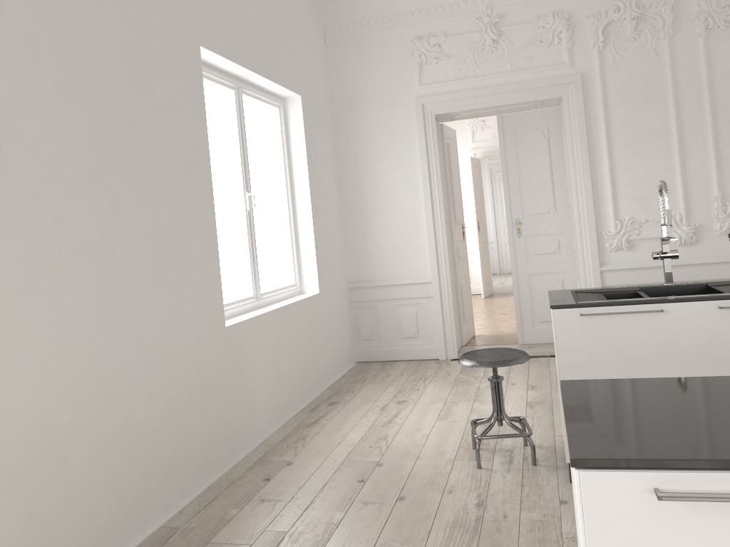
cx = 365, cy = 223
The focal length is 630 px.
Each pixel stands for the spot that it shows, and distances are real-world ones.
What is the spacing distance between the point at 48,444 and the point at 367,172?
435 centimetres

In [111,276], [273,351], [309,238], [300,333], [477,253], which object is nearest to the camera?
[111,276]

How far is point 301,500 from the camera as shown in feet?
10.6

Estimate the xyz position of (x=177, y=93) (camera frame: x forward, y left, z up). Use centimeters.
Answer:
(364, 108, 75)

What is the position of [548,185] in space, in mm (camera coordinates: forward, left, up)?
(6466, -1884, 386)

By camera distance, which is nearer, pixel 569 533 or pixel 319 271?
pixel 569 533

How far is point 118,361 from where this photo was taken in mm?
2930

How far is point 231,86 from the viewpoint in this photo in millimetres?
4714

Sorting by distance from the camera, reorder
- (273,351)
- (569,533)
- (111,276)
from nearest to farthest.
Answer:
(569,533) → (111,276) → (273,351)

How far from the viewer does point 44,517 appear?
2.43 metres

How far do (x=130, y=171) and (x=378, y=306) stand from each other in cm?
366

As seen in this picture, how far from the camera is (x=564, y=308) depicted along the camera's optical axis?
312 centimetres

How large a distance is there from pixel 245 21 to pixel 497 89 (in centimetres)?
255

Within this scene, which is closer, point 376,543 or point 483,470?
point 376,543

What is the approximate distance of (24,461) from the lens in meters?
2.36

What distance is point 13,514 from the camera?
2.30 meters

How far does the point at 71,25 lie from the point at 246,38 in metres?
1.90

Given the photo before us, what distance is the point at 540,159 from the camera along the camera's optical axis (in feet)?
21.3

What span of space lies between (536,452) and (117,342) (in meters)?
2.33

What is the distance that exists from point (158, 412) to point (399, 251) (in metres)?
3.50

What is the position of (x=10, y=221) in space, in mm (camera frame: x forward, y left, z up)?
(2405, 1354, 5)

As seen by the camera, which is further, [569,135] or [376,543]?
[569,135]

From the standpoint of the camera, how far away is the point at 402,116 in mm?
6301
